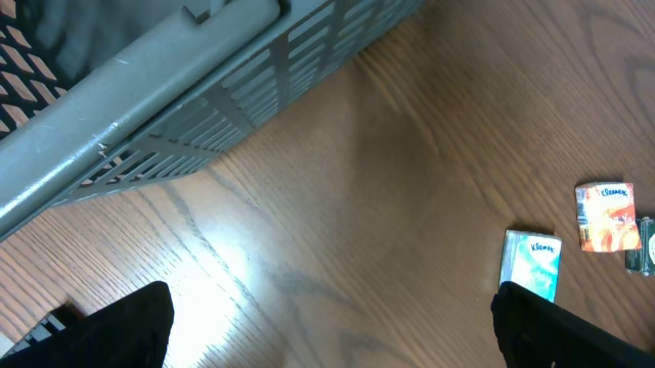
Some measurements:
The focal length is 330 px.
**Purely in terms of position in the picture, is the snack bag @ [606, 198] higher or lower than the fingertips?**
Higher.

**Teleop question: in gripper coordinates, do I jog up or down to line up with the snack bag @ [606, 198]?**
Down.

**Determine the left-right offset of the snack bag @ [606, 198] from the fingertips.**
Right: 298 millimetres.

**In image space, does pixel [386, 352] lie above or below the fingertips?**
Below.

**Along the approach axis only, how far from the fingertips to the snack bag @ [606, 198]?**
242 millimetres.

